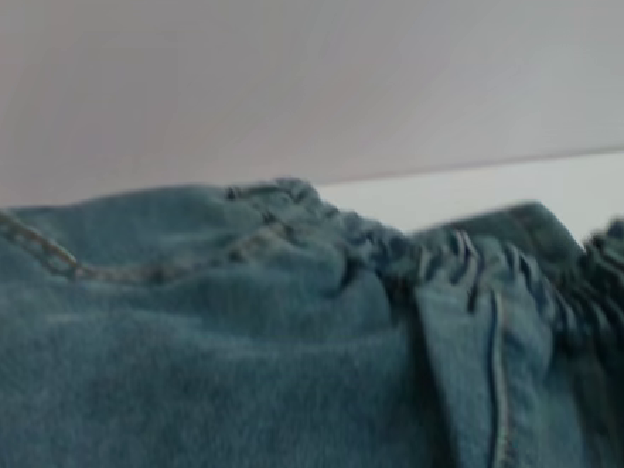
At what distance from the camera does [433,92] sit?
449 millimetres

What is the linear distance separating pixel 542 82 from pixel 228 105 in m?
0.22

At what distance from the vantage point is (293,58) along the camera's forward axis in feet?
1.24

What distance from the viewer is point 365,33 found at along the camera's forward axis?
395 millimetres

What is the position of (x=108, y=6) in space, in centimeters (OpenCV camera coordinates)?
(-7.4, -8.3, 31.1)

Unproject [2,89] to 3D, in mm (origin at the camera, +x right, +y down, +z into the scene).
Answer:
(-111, -52, 303)

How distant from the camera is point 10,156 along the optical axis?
31.9 centimetres

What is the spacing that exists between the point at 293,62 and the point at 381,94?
0.205 feet

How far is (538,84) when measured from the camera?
1.649ft

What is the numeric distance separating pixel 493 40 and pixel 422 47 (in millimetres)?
51

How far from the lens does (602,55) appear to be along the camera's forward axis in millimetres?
527

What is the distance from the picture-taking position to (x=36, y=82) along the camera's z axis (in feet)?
1.02

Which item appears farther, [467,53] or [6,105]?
[467,53]

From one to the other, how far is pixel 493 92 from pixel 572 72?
6.6cm

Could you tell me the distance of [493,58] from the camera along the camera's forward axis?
0.46 m

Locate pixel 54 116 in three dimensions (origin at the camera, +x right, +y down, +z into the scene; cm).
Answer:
(-9.7, -4.5, 32.1)

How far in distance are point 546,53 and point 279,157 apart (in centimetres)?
18.1

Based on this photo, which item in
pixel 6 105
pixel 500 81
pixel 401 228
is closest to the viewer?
pixel 6 105

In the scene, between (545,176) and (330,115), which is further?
(545,176)

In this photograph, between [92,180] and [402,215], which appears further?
[402,215]

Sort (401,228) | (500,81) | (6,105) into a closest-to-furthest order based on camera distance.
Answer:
1. (6,105)
2. (401,228)
3. (500,81)

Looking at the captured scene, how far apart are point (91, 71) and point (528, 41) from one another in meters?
0.26

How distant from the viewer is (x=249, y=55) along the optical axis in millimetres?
361
